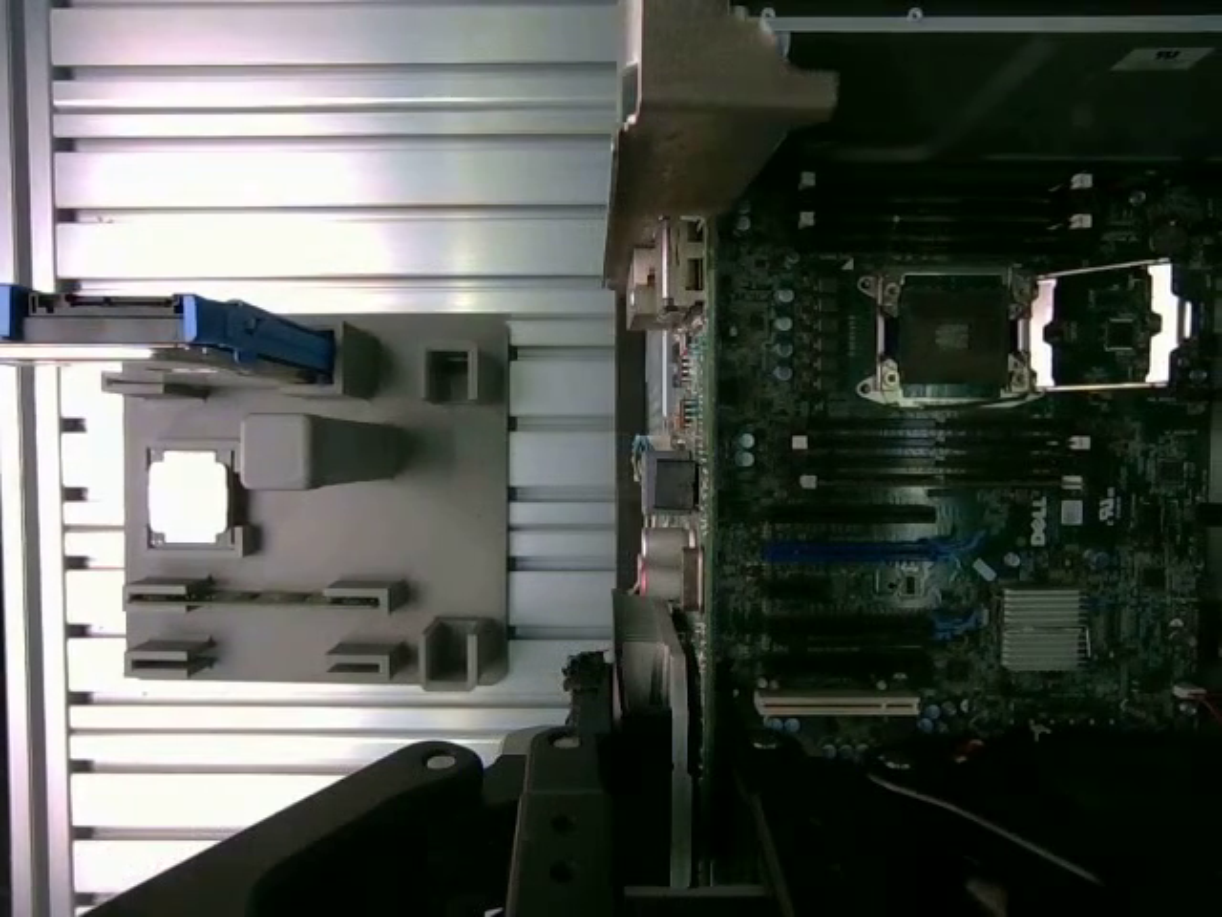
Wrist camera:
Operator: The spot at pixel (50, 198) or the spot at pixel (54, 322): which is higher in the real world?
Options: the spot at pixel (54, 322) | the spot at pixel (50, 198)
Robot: the spot at pixel (54, 322)
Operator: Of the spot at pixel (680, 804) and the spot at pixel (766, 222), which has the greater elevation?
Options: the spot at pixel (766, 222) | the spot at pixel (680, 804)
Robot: the spot at pixel (680, 804)
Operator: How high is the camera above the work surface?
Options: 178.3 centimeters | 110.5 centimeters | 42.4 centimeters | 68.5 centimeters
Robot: 42.4 centimeters
